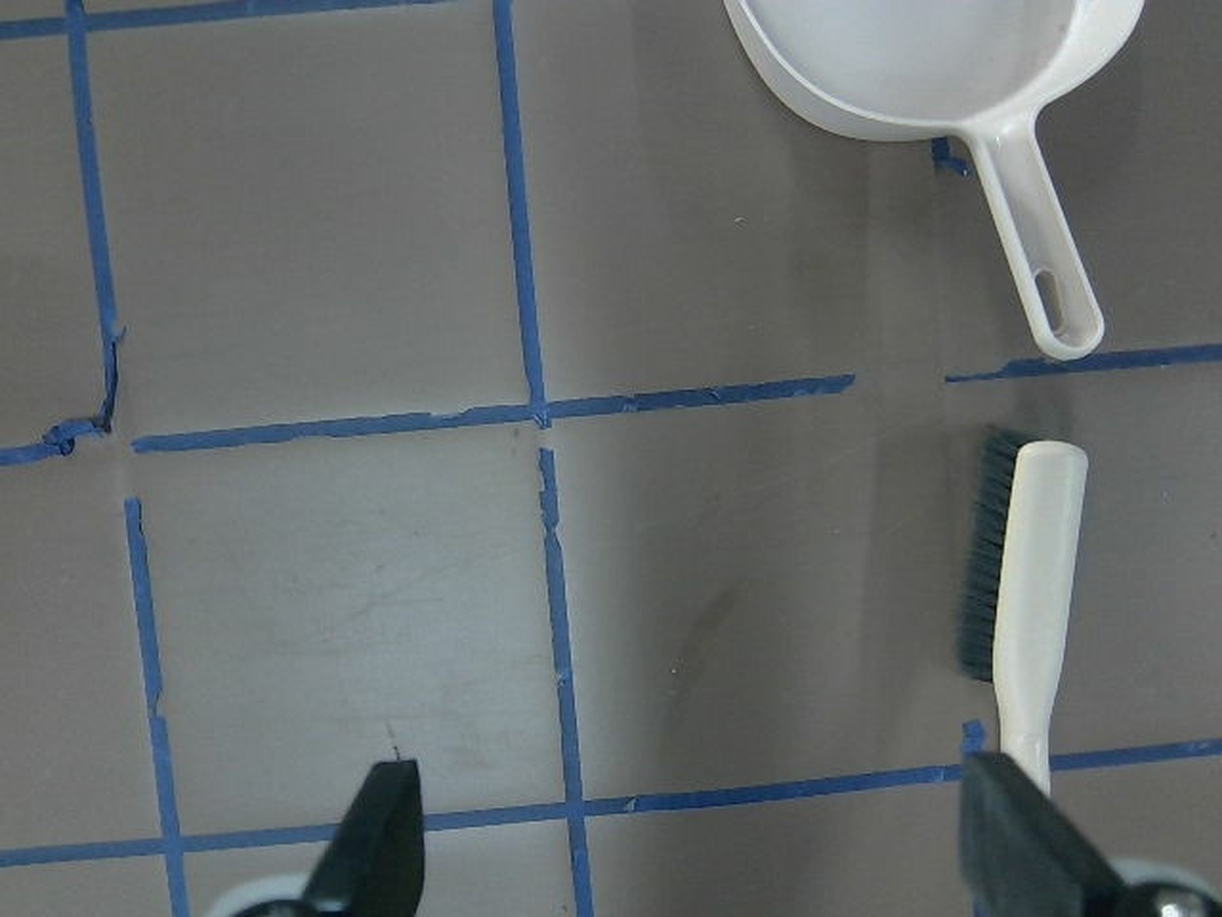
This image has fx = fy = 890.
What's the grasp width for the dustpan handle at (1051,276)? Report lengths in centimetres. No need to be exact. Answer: 3 cm
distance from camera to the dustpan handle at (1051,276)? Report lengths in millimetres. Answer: 444 mm
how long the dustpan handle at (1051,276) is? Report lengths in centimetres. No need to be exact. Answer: 13 cm
